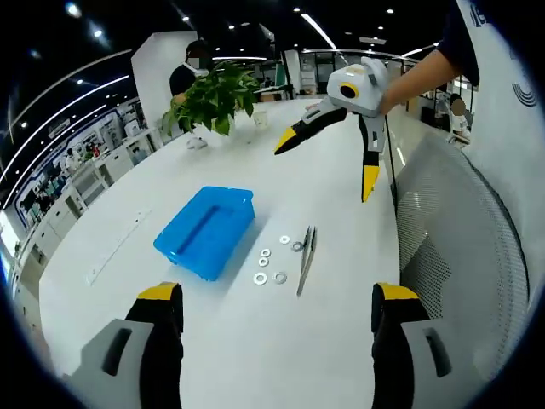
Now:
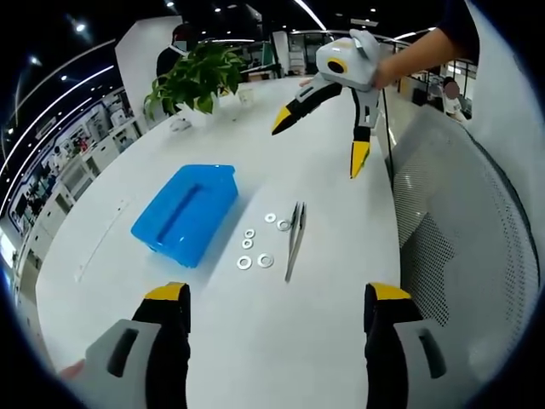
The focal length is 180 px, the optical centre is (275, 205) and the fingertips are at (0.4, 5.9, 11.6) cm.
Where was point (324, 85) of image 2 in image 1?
[331, 109]
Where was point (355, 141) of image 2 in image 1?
[365, 165]
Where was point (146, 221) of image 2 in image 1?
[168, 236]
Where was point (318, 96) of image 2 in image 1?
[323, 120]
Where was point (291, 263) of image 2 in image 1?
[302, 280]
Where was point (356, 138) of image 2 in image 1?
[366, 162]
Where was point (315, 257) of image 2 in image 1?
[325, 276]
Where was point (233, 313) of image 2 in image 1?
[249, 324]
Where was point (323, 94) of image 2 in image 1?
[329, 118]
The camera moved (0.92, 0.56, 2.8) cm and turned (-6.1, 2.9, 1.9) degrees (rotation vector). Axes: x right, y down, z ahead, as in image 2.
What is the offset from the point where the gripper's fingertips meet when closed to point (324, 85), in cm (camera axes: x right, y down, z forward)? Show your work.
Match in image 1: (331, 109)
Lens distortion: too large to triangulate
Depth by eye ≈ 21.6 cm
Right of the camera ≈ 7.1 cm
Down from the camera ≈ -17.7 cm
Offset = (right, down, depth) - fingertips = (7.1, -17.7, 21.6) - (0.4, 5.9, 11.6) = (6.7, -23.6, 10.0) cm
Between the fingers? no
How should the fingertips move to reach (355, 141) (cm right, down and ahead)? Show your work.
Match in image 1: (365, 165)
Lens distortion: too large to triangulate
Depth by eye ≈ 19.9 cm
Right of the camera ≈ 9.9 cm
Down from the camera ≈ -8.1 cm
Offset = (right, down, depth) - fingertips = (9.9, -8.1, 19.9) - (0.4, 5.9, 11.6) = (9.5, -14.0, 8.3) cm
Between the fingers? no
